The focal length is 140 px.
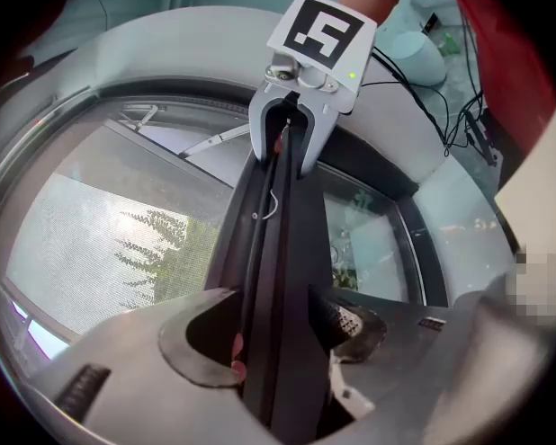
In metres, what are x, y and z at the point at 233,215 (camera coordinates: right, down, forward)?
(-0.040, -0.006, 0.120)

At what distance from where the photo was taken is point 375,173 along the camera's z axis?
45.2 cm

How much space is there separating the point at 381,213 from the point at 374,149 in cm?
36.2

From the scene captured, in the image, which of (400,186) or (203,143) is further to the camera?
(400,186)

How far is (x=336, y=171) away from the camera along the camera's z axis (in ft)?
1.566

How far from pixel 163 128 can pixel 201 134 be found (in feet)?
0.521

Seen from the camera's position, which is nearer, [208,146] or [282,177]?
[282,177]

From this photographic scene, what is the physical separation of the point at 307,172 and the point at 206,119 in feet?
1.278

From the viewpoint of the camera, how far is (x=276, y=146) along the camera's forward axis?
190 mm

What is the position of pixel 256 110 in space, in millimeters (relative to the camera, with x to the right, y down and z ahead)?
(-27, -142, 141)

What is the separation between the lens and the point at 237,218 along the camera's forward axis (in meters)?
0.120

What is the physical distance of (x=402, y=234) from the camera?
18.76 inches

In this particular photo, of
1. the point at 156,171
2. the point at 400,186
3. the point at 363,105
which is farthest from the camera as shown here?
the point at 400,186

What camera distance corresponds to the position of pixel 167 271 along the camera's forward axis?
328mm

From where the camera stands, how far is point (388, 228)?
546 mm

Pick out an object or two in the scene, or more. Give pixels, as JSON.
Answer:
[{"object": "dark bar", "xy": [285, 250]}]

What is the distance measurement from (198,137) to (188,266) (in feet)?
1.409

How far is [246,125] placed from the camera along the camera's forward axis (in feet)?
1.102
